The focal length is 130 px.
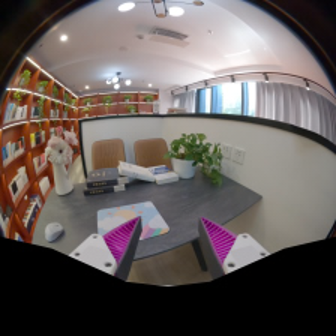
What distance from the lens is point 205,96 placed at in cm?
337.1

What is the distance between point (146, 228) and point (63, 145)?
1.832 ft

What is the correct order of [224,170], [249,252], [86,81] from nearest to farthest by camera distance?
[249,252] → [224,170] → [86,81]

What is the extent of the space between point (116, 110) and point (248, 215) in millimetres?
4884

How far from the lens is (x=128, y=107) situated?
430.3cm

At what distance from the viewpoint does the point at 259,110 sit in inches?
73.11

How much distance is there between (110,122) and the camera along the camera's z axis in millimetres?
1474

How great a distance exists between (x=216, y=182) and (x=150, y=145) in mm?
880

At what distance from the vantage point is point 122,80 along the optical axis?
2551 millimetres

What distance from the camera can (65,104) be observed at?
2.334 m

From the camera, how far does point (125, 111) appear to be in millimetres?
4349

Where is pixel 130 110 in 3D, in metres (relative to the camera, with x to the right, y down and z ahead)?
(-1.367, -2.111, 4.382)

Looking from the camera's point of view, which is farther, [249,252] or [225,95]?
[225,95]

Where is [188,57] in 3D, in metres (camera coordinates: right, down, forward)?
(0.364, -2.009, 1.731)

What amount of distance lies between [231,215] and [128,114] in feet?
5.205

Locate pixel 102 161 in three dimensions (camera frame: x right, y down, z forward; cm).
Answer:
(-76.9, -7.4, 140.5)

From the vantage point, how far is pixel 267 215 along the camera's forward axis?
0.566 metres

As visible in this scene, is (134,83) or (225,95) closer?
(225,95)

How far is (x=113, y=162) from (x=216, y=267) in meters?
1.571

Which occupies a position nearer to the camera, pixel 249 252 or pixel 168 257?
pixel 249 252

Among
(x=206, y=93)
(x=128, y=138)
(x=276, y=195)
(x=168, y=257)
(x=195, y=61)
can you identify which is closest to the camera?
(x=276, y=195)

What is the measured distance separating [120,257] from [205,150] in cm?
73.4

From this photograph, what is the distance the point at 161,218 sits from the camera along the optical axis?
48.7 cm
